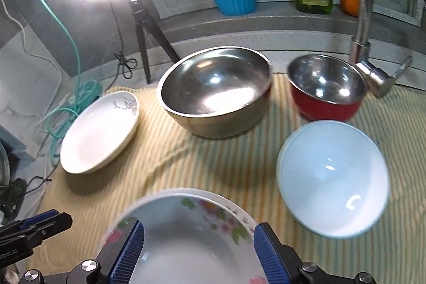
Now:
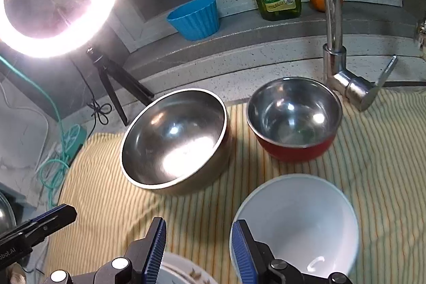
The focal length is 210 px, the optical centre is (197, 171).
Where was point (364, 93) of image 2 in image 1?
[382, 81]
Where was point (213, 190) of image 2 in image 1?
[245, 139]
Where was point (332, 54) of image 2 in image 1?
[359, 44]
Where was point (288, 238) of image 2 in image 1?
[322, 183]
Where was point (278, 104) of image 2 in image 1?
[313, 74]
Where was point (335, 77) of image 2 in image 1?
[358, 65]
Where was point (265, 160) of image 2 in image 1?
[296, 121]
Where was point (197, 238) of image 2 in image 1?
[227, 183]
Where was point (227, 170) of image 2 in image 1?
[260, 123]
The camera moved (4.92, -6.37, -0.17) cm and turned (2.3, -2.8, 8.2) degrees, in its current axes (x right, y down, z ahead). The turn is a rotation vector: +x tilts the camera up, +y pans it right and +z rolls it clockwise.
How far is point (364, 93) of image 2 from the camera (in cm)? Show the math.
Same point in image 1: (382, 81)
Lens distortion: too large to triangulate
Depth ≈ 18.8 cm
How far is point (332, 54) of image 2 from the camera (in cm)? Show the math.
Same point in image 1: (359, 44)
Lens distortion: too large to triangulate
Depth ≈ 20.1 cm
